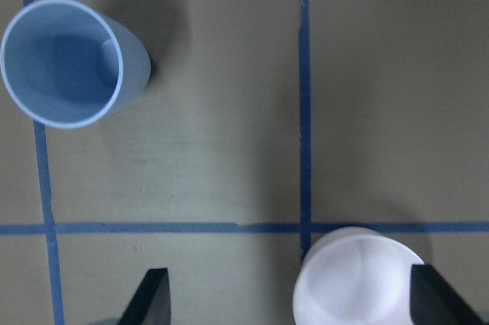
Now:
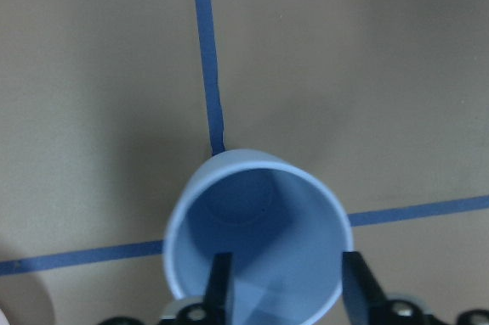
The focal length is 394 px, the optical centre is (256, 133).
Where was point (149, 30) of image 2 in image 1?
out of view
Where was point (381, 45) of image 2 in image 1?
out of view
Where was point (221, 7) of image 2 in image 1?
out of view
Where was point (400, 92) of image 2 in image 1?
out of view
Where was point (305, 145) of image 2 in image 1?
out of view
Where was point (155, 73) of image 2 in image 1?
out of view
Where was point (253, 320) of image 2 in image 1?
out of view
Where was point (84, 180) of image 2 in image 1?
[472, 169]
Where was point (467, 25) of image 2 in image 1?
out of view
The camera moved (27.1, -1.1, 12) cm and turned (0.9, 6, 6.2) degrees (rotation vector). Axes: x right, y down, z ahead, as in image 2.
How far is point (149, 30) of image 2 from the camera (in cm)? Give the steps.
Same point in image 1: out of view, so can't triangulate
Depth ≈ 24.7 cm
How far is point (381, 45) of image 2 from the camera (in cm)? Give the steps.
Same point in image 1: out of view, so can't triangulate
Depth ≈ 26.4 cm
